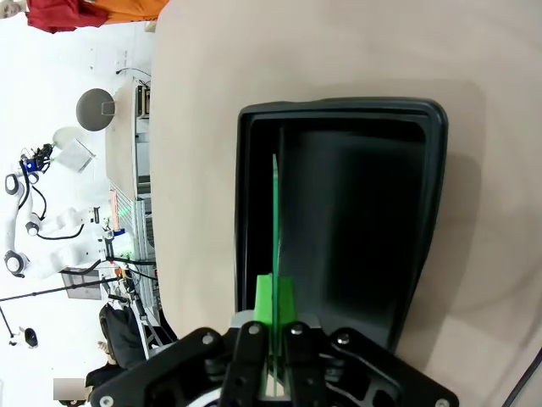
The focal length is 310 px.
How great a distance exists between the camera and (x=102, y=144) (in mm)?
2433

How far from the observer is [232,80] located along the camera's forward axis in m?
0.259

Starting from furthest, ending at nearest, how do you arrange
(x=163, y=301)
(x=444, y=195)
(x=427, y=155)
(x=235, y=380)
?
(x=163, y=301) → (x=444, y=195) → (x=427, y=155) → (x=235, y=380)

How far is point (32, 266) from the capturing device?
1.191 m

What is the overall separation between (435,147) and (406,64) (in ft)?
0.190

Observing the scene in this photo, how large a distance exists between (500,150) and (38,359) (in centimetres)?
363.6

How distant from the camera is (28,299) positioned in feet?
6.847

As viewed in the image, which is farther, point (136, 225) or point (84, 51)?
point (84, 51)

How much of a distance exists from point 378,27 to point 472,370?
0.187 meters

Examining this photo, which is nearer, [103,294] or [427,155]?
[427,155]

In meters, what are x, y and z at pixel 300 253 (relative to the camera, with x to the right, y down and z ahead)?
(0.021, 0.029, 0.211)

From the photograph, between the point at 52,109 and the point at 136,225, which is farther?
the point at 52,109

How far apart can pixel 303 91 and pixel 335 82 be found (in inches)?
1.11

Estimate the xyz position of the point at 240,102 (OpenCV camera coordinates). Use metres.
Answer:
(-0.026, -0.095, 0.251)

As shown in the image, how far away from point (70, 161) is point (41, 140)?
136.0 centimetres

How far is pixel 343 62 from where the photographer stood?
0.160 m

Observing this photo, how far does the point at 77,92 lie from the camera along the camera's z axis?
2339mm

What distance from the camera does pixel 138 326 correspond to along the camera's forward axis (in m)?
1.514

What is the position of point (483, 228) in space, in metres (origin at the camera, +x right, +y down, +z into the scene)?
(0.094, 0.007, 0.111)

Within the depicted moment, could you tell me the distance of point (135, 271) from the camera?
1.430 meters

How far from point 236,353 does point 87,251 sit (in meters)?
1.581

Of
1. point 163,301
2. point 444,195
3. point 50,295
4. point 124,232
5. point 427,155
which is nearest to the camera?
point 427,155

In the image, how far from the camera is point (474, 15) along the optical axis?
9.3 centimetres
